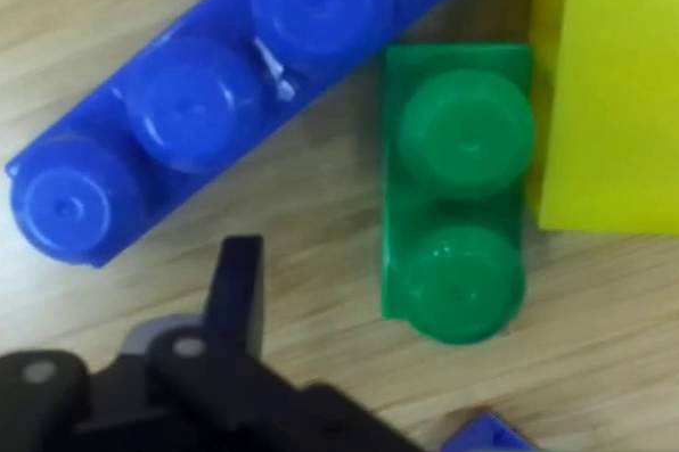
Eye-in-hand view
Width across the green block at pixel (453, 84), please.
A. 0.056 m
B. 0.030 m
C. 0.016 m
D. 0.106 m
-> B
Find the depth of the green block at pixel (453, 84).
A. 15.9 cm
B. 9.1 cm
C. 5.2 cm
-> A
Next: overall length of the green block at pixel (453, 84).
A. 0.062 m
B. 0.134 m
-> A
